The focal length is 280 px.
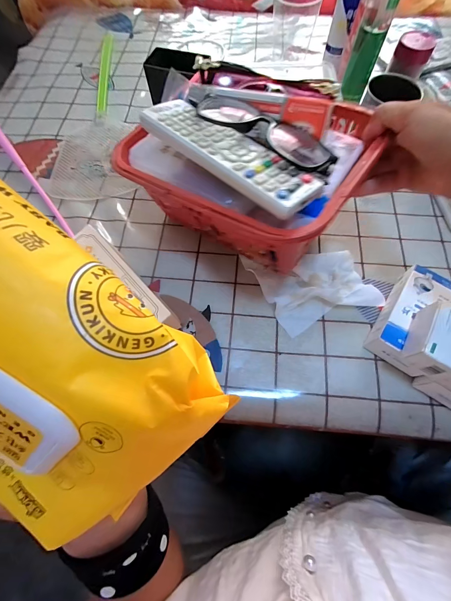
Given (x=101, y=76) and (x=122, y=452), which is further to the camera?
(x=101, y=76)

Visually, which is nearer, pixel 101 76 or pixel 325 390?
pixel 325 390

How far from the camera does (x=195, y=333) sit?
31.3cm

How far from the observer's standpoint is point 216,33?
55.4 centimetres

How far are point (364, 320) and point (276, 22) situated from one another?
2.075 ft

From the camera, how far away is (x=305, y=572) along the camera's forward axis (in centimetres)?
18.6

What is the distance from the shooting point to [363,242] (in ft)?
1.171

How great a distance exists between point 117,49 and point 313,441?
968 mm

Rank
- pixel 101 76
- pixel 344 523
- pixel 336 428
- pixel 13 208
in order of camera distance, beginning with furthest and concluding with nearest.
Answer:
pixel 101 76 > pixel 336 428 > pixel 344 523 > pixel 13 208

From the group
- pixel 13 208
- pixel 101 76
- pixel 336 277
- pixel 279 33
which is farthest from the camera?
pixel 279 33

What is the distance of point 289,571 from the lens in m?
0.184

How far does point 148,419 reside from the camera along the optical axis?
85 millimetres

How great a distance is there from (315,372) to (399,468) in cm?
44.5

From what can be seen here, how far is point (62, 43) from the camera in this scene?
555 mm

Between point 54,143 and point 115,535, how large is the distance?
0.514m

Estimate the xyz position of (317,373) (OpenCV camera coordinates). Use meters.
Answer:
(0.095, 0.076, 0.288)

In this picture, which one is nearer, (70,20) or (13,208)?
(13,208)

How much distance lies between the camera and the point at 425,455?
53.5 cm

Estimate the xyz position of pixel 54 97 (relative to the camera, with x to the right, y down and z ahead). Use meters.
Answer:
(-0.296, -0.351, 0.483)

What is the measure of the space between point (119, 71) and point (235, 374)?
0.578 m

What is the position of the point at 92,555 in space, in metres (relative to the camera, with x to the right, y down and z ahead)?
(-0.081, 0.155, 0.170)

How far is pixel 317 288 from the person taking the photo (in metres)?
0.306

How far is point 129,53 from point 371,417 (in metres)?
0.721
